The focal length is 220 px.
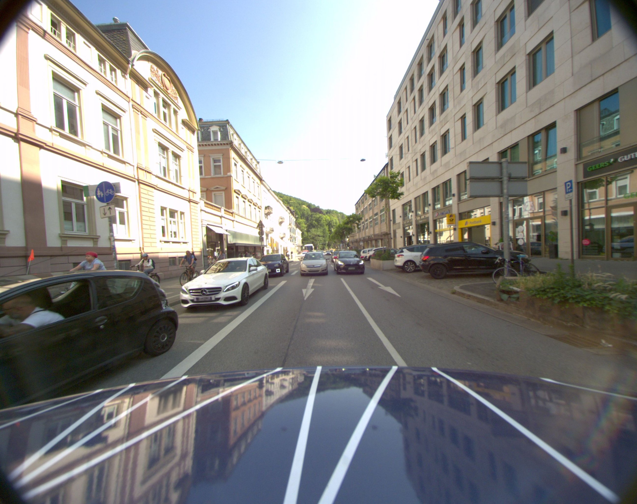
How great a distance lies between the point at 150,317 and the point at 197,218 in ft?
57.2

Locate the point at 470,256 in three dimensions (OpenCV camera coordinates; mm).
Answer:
(6559, 93, 9751)

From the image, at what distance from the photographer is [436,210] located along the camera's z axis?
25461 mm

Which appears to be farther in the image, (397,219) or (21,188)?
(397,219)

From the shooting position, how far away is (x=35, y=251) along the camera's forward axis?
800 cm

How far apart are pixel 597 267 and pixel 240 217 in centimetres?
2989

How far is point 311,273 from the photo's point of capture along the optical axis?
13.0 meters

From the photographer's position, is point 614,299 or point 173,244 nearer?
point 614,299

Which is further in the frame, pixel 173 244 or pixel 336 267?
pixel 173 244

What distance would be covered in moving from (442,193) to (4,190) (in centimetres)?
2891

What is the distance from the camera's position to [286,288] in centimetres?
1013

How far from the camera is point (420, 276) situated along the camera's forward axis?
490 inches

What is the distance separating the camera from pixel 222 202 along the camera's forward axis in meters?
26.7

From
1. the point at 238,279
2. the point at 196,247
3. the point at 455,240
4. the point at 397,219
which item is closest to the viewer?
the point at 238,279

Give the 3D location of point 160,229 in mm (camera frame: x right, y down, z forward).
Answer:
(-10283, -1609, 14411)

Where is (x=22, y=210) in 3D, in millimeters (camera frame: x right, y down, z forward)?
(-10302, -1533, 7750)

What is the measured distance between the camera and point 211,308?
6036mm

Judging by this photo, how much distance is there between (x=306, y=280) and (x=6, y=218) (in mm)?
11167

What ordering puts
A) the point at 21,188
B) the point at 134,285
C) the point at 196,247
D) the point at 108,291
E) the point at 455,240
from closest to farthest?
the point at 108,291
the point at 134,285
the point at 21,188
the point at 196,247
the point at 455,240

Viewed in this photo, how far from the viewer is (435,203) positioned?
2595 centimetres

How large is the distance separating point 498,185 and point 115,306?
10.1 metres

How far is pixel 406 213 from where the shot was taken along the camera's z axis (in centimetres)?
3491

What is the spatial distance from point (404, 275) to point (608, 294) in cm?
960
